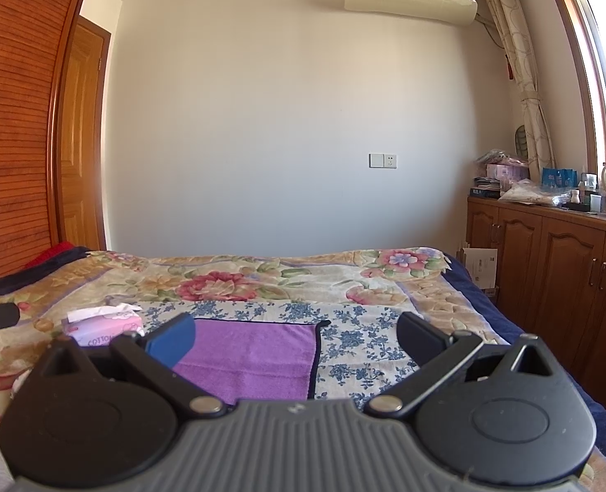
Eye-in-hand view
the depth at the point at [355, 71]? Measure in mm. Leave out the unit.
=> 1639
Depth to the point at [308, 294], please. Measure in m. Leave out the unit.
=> 0.832
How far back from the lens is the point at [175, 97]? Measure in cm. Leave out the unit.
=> 170.8
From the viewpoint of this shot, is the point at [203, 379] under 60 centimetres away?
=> yes
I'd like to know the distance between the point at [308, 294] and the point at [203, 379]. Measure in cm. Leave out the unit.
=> 46.3
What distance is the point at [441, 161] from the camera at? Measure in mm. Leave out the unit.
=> 1725
